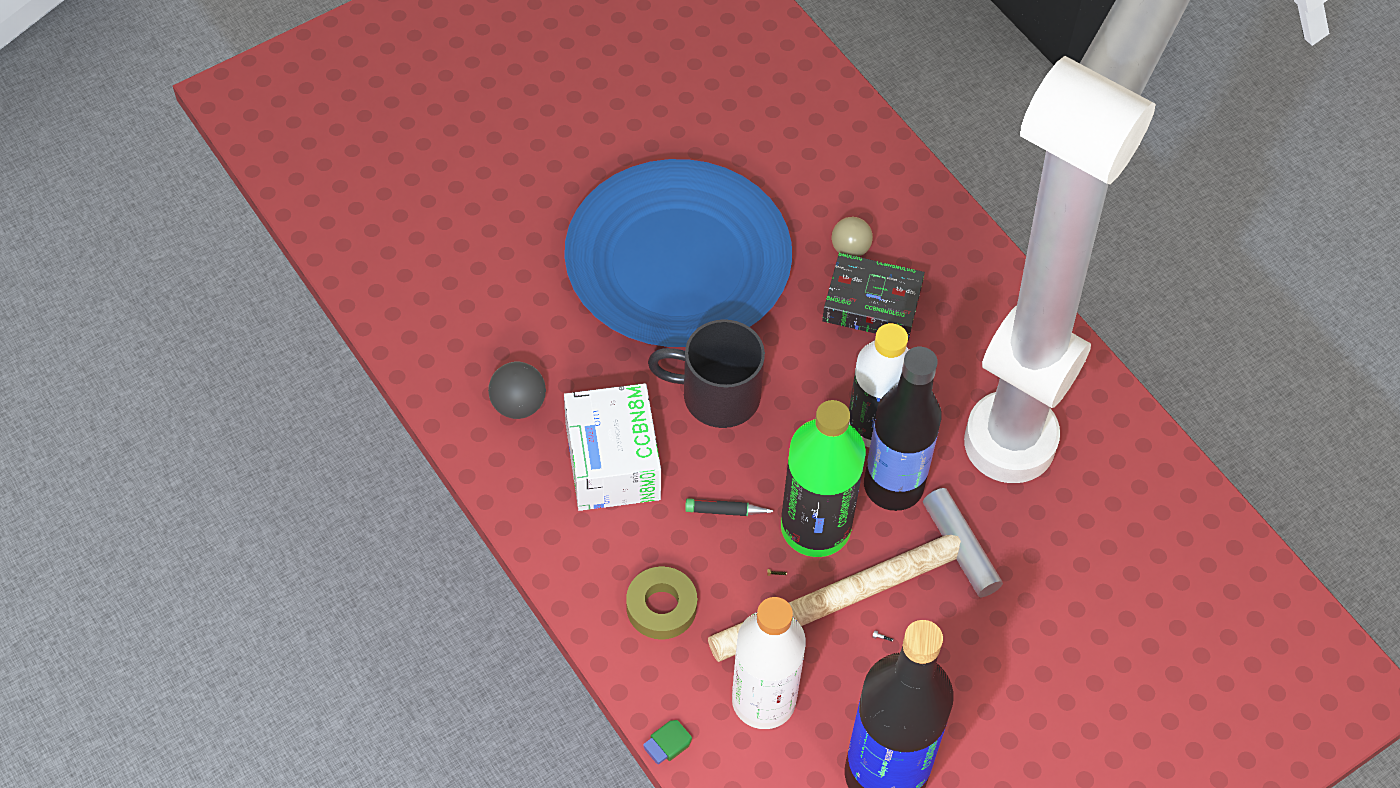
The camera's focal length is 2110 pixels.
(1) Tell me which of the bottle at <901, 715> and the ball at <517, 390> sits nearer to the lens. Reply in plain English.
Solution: That would be the bottle.
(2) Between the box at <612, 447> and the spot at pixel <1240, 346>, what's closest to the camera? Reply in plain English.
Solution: The closer one is the box at <612, 447>.
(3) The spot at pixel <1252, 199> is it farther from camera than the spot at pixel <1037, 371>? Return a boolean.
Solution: True
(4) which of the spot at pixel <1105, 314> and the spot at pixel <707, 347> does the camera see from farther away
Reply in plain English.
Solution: The spot at pixel <1105, 314>, it's more distant.
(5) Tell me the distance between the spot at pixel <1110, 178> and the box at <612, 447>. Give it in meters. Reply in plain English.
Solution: The distance is about 0.63 meters.
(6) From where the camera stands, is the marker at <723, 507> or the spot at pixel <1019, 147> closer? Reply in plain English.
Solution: Should be the marker at <723, 507>.
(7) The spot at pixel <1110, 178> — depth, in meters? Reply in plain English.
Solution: Approximately 1.57 meters.
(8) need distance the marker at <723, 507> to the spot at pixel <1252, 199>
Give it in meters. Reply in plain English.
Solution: Just about 1.35 meters.
